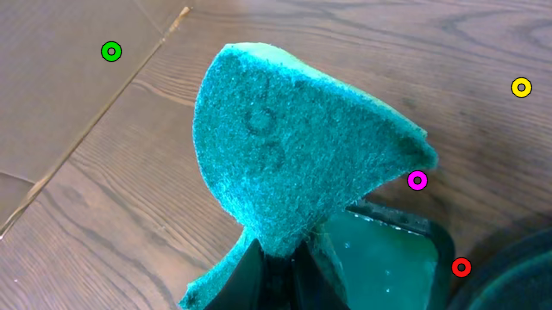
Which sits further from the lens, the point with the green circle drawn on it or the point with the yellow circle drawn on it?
the point with the green circle drawn on it
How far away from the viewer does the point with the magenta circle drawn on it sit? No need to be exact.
311 mm
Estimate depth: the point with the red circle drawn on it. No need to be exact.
263 mm
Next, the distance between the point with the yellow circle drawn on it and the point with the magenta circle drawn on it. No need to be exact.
164 mm
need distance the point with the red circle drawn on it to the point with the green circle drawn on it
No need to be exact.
644 mm
